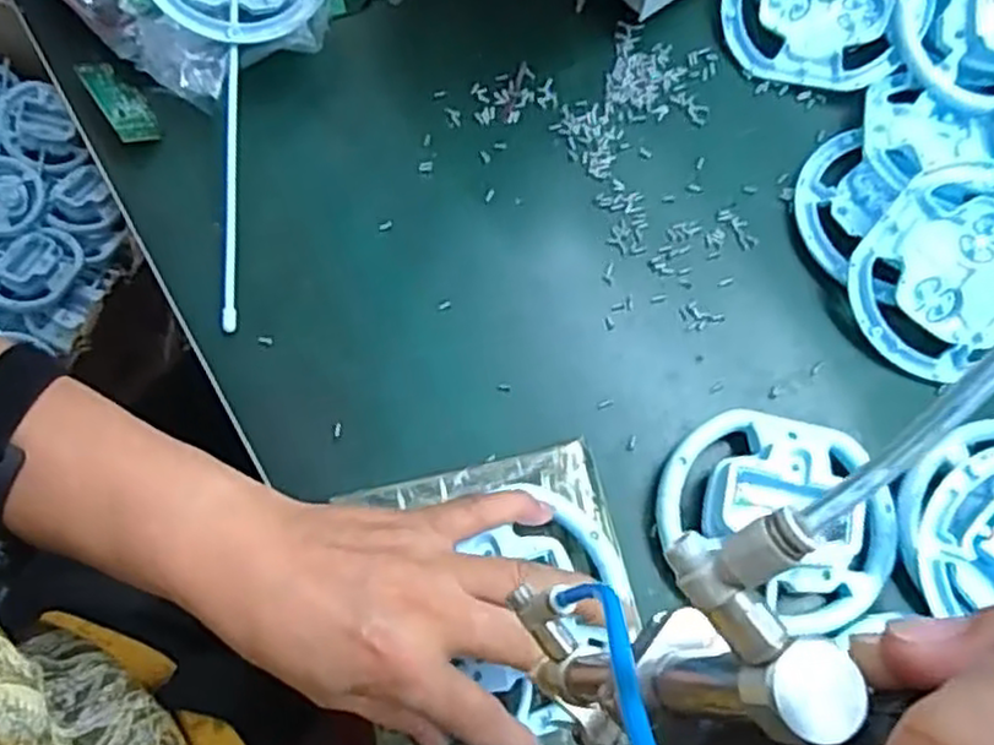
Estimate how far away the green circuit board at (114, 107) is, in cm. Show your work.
Edge pixels: (95, 63), (148, 143)
True size ≈ 5.5 cm
Size in the image = √((148 - 95)² + (143 - 63)²) = 96 px
Focal length ≈ 850 px
Depth = focal length × true size / size in the image = 850 × 5.5 / 96 = 48.7 cm
